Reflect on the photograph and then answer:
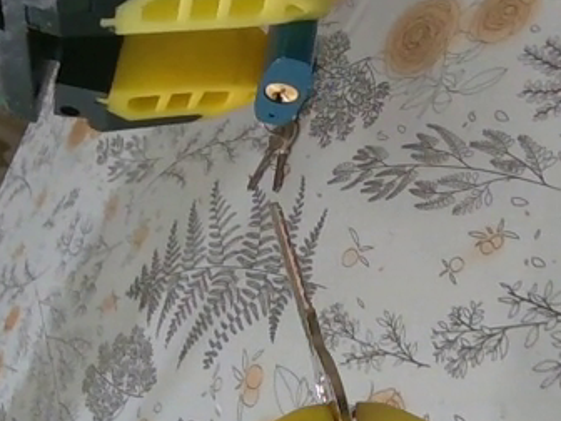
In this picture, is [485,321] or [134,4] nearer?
[134,4]

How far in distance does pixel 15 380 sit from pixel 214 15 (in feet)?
1.199

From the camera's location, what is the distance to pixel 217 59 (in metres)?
0.217

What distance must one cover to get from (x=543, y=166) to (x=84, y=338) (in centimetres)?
30.1

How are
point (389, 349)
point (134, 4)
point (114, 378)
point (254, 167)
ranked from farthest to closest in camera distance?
1. point (114, 378)
2. point (254, 167)
3. point (389, 349)
4. point (134, 4)

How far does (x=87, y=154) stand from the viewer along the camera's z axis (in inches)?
20.66

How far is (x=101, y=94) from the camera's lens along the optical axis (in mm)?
203

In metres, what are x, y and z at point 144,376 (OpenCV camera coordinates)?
(-0.070, 0.085, 0.344)

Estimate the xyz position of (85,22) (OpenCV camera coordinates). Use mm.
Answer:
(-49, -47, 168)

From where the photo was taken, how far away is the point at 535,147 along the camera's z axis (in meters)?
0.218

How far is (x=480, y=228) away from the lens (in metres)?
0.223

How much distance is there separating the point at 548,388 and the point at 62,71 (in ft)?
0.563

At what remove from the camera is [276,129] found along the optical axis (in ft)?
1.105

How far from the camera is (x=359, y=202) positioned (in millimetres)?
273

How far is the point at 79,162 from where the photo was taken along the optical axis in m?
0.531

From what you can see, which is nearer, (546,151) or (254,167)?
(546,151)

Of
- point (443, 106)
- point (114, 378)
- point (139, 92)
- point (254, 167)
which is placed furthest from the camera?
point (114, 378)

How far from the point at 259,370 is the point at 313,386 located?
3.4 cm

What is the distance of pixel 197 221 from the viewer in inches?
14.32

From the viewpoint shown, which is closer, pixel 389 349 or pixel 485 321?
pixel 485 321

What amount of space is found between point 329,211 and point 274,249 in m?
0.035

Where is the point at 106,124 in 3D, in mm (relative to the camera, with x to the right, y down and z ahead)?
(-57, -28, 218)

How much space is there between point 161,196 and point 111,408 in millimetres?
126
